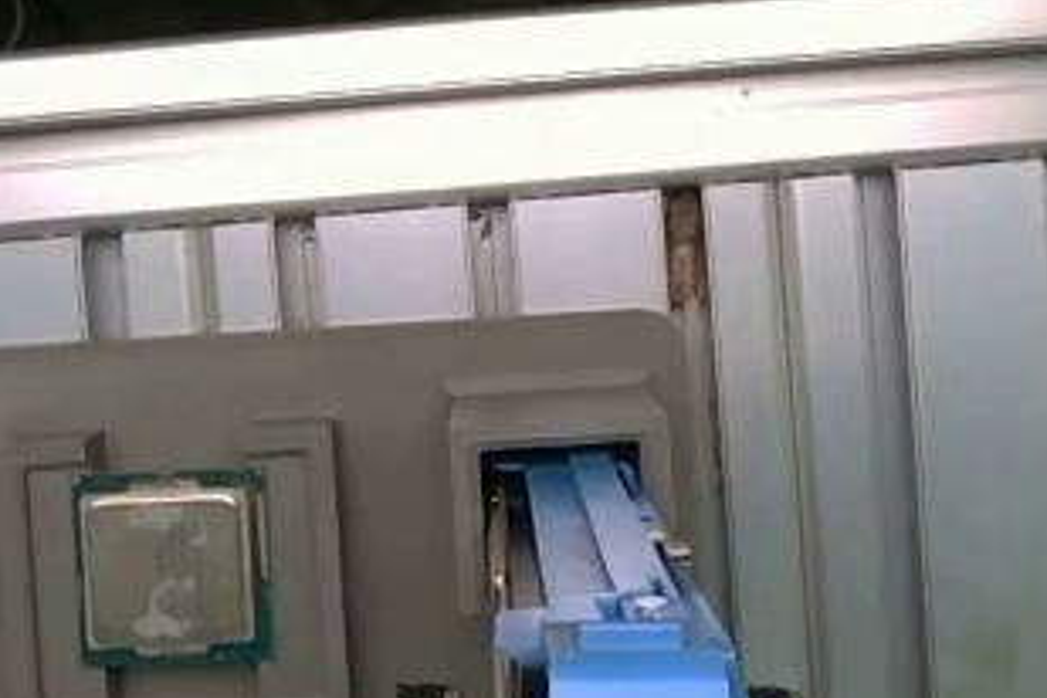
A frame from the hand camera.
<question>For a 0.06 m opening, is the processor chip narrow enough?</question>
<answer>yes</answer>
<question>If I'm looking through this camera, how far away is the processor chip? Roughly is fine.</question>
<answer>0.25 m</answer>
